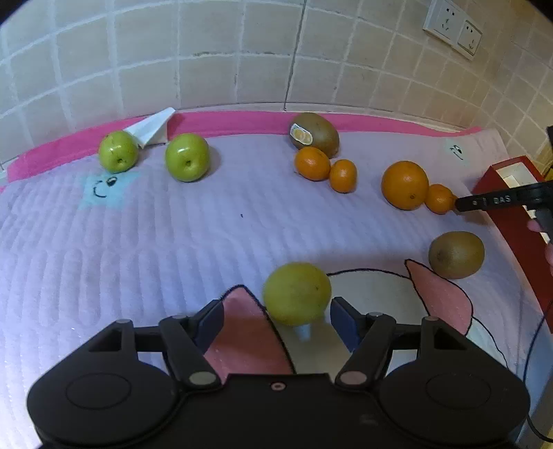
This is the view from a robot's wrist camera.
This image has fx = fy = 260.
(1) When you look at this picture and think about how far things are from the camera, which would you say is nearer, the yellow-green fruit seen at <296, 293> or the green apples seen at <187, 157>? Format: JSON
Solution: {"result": "yellow-green fruit"}
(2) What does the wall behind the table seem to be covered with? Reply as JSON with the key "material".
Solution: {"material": "tile"}
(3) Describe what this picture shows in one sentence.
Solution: A black gripper reaches toward a round green fruit on a cloth-covered surface, with other green, orange and brownish fruits spread out around it.
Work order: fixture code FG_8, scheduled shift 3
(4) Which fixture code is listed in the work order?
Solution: FG_8
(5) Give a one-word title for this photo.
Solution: Fruit
